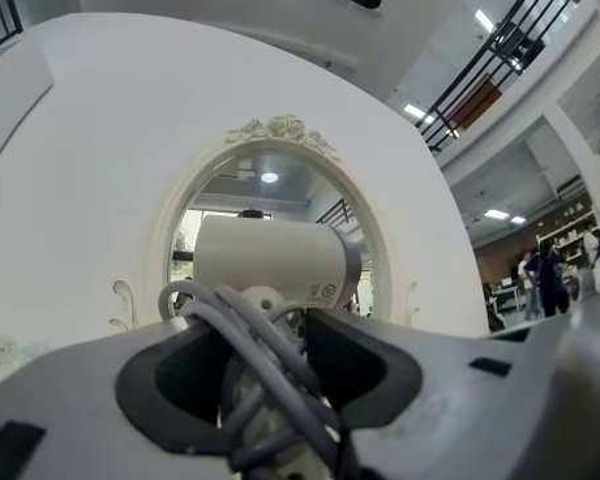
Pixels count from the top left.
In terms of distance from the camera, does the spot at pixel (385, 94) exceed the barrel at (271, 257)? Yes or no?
yes
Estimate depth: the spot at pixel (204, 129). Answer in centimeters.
42.3cm
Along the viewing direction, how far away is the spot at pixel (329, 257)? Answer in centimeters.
14.1cm
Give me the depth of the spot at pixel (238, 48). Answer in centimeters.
67.0cm
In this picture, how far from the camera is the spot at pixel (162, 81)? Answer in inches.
17.1in
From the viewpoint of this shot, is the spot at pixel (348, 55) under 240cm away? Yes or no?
no
